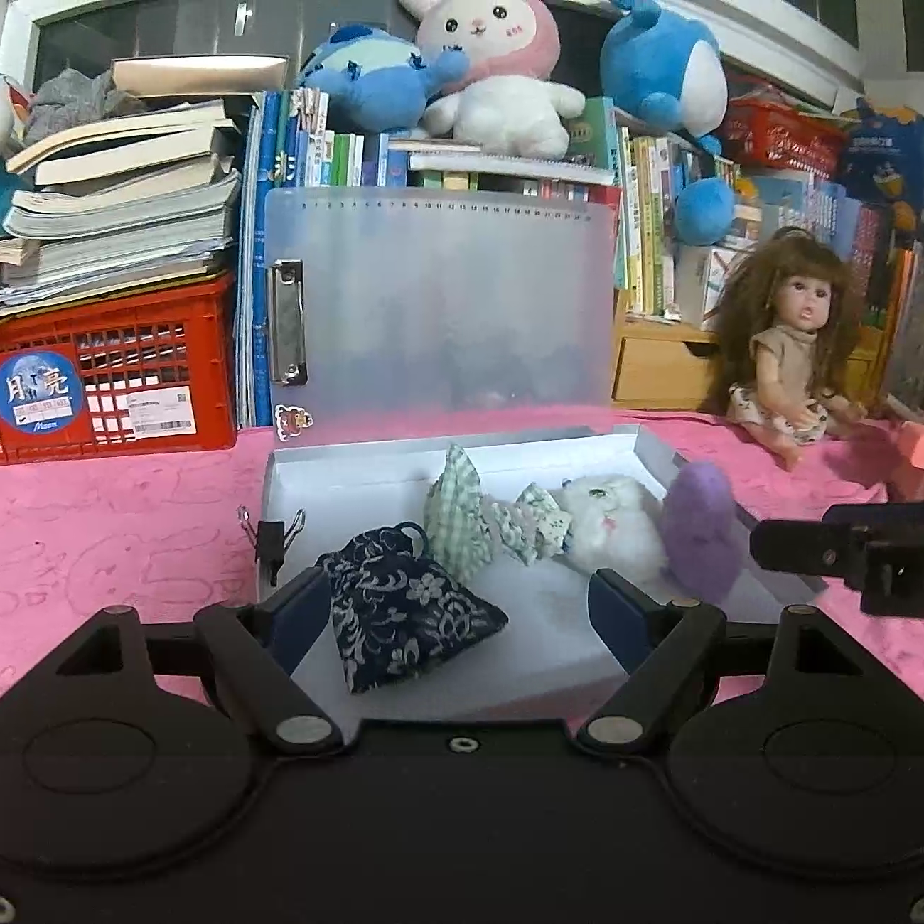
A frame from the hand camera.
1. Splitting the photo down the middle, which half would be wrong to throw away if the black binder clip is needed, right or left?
left
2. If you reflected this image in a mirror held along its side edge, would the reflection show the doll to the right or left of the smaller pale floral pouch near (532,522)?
left
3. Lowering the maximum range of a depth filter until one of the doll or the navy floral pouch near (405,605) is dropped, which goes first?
the doll
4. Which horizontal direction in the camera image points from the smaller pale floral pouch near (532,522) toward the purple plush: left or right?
right
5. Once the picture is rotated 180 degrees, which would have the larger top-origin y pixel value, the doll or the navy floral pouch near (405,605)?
the doll
